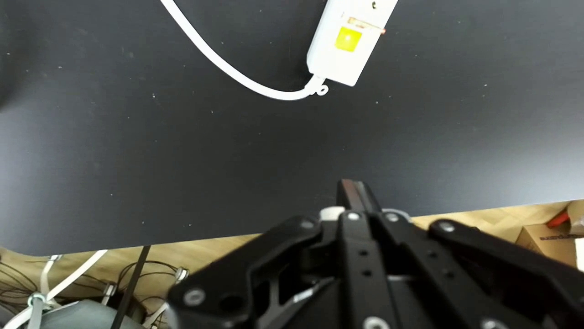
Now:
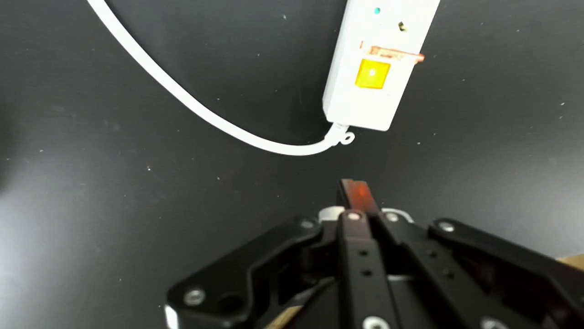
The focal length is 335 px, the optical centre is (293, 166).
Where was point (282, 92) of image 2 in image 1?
[275, 45]
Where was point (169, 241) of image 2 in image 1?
[161, 163]
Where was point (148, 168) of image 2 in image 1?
[153, 95]
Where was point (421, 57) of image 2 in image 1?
[384, 31]
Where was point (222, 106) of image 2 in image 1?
[224, 49]
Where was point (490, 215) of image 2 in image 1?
[424, 169]
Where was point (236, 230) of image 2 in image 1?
[220, 159]
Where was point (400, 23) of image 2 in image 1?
[373, 3]
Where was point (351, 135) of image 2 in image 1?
[325, 88]
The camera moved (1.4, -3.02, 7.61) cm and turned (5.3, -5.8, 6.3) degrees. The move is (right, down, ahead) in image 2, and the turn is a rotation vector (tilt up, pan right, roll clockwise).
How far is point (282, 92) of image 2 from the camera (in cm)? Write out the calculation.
In image 1: (275, 45)
Lens distortion: small
Without the rotation = (275, 45) rotated by (-5.3, 5.8, -6.3) degrees = (298, 80)
Shift in x = 298 - 282 = 16 px
Pixels from centre = 298 - 293 = 5 px
Depth = (focal length * move right - pixels from centre * move ahead) / shift = (335 * 1.4 - 5 * 7.61) / 16 = (469 - 38.05) / 16 = 430.95 / 16 = 26.9 cm
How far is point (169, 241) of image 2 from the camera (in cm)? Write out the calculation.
In image 1: (161, 163)
Lens distortion: small
Without the rotation = (161, 163) rotated by (-5.3, 5.8, -6.3) degrees = (200, 206)
Shift in y = 206 - 241 = -35 px
Pixels from centre = 206 - 166 = 40 px
Depth = (focal length * move down - pixels from centre * move ahead) / shift = (335 * (-3.02) - 40 * 7.61) / (-35) = (-1011.7 - 304.4) / (-35) = -1316.1 / (-35) = 37.6 cm
